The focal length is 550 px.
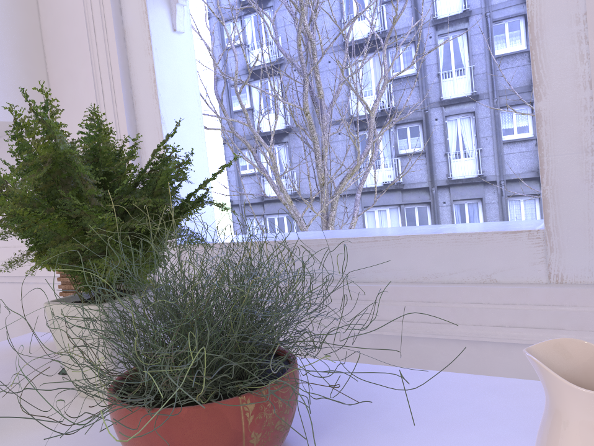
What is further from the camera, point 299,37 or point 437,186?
point 437,186

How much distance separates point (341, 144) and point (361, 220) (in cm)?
72

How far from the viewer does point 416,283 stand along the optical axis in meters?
1.23

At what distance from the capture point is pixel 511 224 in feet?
3.97

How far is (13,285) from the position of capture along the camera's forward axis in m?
2.10

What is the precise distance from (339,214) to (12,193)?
4323 millimetres

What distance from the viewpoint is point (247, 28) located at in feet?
17.8

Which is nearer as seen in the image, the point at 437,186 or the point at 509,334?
the point at 509,334

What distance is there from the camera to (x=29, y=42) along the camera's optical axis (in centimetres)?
178

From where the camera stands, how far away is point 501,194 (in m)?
4.30

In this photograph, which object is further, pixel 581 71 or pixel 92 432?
pixel 581 71

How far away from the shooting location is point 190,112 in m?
1.72

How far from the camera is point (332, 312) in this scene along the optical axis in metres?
1.32

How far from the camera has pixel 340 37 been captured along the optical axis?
193 inches

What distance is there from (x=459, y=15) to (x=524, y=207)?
1590 millimetres

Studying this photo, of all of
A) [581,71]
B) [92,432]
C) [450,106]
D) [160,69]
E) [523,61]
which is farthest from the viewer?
[450,106]

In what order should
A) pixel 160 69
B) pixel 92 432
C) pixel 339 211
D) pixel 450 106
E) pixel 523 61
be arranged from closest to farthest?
pixel 92 432 → pixel 160 69 → pixel 523 61 → pixel 450 106 → pixel 339 211

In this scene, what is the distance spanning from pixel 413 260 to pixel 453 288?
12 centimetres

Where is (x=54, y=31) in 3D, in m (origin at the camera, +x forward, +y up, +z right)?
(1.78, 0.62, -0.78)

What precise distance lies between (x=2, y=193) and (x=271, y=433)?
0.66m

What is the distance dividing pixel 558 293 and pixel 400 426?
50 centimetres

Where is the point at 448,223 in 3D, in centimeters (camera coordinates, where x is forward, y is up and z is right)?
(456, 0, 126)

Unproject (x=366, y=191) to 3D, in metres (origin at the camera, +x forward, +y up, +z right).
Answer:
(4.94, 0.28, 0.62)
